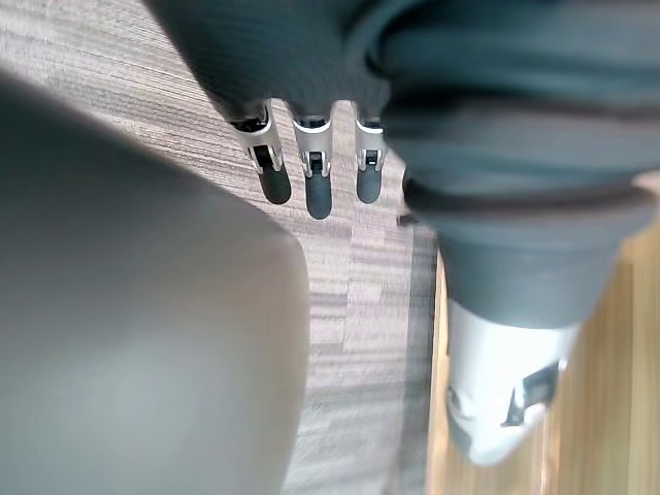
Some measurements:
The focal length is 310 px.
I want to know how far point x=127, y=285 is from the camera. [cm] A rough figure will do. 10
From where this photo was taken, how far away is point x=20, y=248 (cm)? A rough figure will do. 8
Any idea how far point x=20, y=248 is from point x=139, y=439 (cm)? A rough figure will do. 6
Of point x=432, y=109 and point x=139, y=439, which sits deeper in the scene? point x=139, y=439
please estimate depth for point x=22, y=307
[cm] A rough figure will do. 8
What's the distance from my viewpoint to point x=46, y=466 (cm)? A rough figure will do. 7
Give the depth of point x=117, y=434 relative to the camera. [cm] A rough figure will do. 8
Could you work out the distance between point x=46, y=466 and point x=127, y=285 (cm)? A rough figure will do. 5
